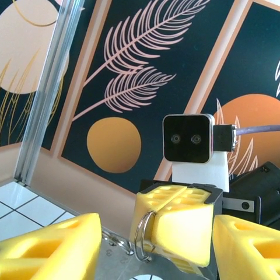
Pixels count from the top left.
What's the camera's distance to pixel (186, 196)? approximately 14.7 centimetres
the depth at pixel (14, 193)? approximately 69.1 centimetres
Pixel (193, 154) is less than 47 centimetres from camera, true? yes
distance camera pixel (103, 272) approximately 55.0 centimetres
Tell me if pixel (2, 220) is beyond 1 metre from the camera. no
